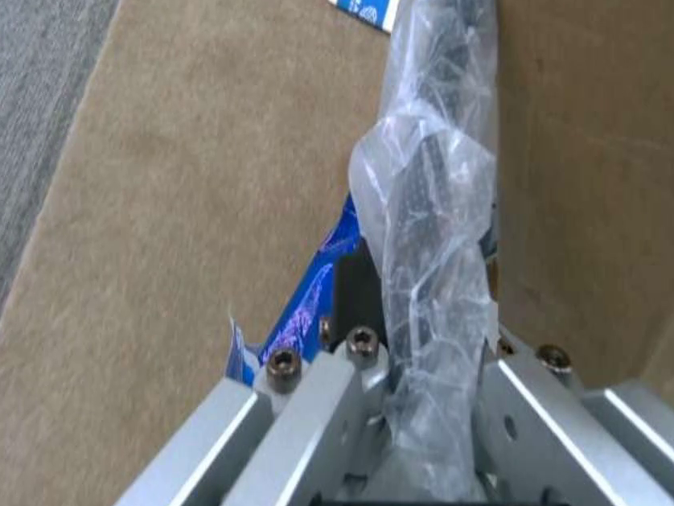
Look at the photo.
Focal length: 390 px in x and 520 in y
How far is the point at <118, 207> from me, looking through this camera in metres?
0.463 m
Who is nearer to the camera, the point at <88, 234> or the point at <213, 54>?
the point at <88, 234>
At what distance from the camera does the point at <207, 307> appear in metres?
0.436 m
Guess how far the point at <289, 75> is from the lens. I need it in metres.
0.556 m
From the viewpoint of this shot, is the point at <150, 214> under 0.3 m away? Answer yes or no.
no
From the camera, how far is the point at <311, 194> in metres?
0.496 m
